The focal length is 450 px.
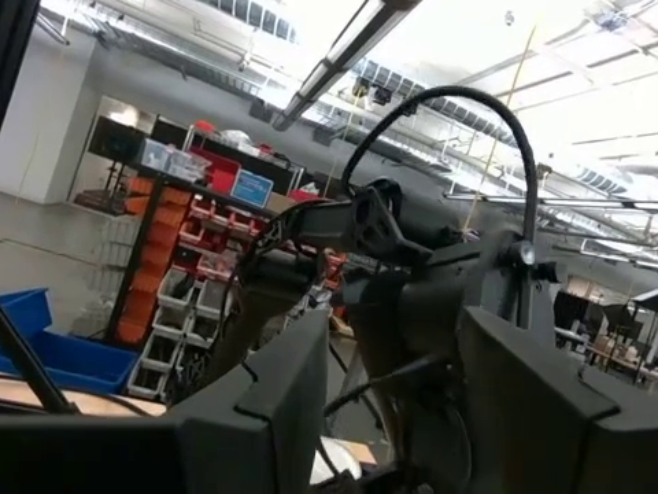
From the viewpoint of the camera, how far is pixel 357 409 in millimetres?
3220

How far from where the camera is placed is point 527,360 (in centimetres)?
7.3

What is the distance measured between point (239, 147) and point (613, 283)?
495.8 centimetres

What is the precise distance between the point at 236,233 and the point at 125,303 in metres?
0.894

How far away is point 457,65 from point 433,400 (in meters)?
4.294

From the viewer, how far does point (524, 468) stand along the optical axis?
0.074 m

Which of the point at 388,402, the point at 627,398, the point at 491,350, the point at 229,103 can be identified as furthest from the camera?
the point at 229,103

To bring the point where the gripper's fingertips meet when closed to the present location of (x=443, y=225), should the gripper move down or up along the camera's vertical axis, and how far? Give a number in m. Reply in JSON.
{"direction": "up", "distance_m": 0.035}

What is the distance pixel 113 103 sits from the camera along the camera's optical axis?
517.2cm

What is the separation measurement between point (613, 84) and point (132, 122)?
16.044 ft

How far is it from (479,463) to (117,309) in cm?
275.9

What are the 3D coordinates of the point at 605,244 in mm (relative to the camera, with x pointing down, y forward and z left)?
(-27, 5602, -3628)

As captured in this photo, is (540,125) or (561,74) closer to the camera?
(561,74)

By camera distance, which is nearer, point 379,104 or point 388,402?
point 388,402

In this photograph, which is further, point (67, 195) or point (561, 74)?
point (67, 195)

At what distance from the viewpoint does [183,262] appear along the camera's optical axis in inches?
98.00

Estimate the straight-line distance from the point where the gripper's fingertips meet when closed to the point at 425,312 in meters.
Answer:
0.141

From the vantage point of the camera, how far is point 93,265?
272.0 centimetres

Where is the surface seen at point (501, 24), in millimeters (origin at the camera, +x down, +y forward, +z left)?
(-1668, 3242, -1289)

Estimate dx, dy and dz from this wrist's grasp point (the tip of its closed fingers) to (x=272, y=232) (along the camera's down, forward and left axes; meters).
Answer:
(-0.036, 0.395, 0.079)

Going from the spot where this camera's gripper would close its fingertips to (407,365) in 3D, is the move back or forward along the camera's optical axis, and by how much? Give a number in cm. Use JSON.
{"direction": "forward", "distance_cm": 16.0}

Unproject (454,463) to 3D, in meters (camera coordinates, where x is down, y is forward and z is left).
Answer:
(0.122, 0.244, -0.071)

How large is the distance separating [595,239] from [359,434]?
4.490 meters

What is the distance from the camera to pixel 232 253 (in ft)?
7.715

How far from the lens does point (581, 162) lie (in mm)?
4764

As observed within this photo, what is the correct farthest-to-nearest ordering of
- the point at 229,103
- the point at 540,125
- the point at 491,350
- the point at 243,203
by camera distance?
the point at 229,103, the point at 540,125, the point at 243,203, the point at 491,350

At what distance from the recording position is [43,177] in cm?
506.3
